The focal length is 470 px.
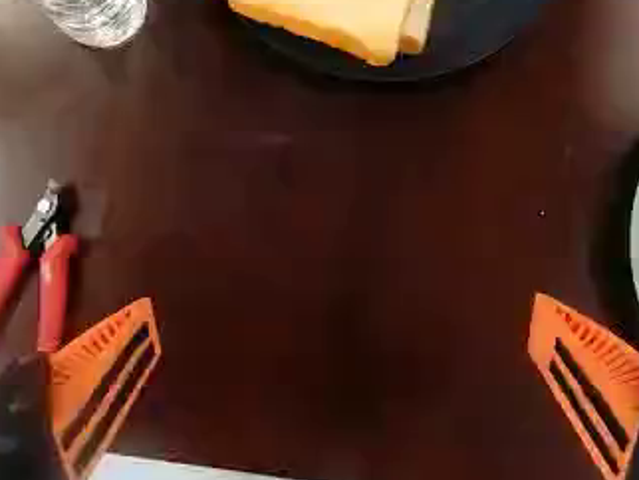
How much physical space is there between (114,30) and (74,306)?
7.00 inches

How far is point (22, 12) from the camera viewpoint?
32.7 centimetres

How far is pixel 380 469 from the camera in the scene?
27.7 cm

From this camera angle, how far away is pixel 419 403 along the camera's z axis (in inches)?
11.02

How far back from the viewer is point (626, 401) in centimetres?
12.1

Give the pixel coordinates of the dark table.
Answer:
(344, 197)

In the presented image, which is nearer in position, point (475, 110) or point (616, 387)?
point (616, 387)

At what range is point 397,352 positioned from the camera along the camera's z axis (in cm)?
28.4

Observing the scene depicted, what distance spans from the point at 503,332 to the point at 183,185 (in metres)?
0.22

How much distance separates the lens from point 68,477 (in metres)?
0.13

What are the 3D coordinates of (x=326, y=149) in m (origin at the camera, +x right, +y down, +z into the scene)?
(0.005, -0.059, 0.303)

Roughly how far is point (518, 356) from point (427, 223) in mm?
96

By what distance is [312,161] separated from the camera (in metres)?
0.30

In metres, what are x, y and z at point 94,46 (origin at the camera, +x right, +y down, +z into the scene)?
(-0.152, -0.131, 0.317)

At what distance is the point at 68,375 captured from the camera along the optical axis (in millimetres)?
135

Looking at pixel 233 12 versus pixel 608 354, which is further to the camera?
pixel 233 12

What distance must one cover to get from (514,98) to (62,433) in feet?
0.98

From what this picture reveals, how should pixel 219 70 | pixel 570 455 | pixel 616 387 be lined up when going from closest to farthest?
pixel 616 387 < pixel 570 455 < pixel 219 70
